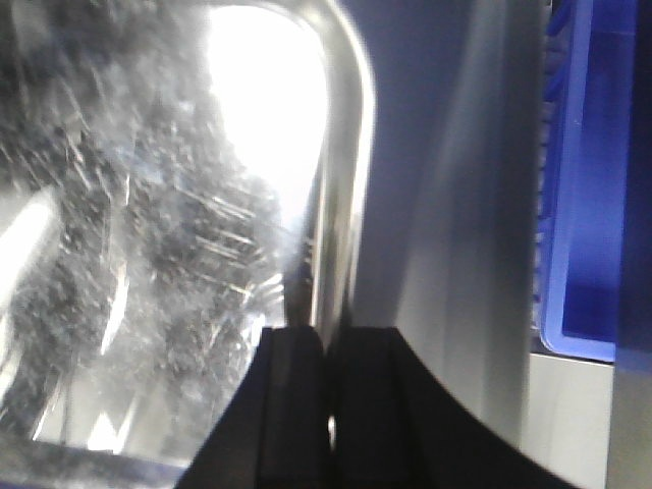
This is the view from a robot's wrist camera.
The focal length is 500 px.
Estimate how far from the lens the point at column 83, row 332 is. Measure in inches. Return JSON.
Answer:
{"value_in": 6.2}
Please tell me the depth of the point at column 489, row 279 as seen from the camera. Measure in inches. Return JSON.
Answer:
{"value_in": 6.7}
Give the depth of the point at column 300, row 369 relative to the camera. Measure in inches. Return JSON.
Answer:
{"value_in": 3.9}
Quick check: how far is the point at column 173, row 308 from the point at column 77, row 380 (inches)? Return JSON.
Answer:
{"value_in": 1.5}
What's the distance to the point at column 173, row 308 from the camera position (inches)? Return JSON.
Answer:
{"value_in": 6.1}
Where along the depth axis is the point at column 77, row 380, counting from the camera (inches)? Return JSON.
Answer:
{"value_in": 6.3}
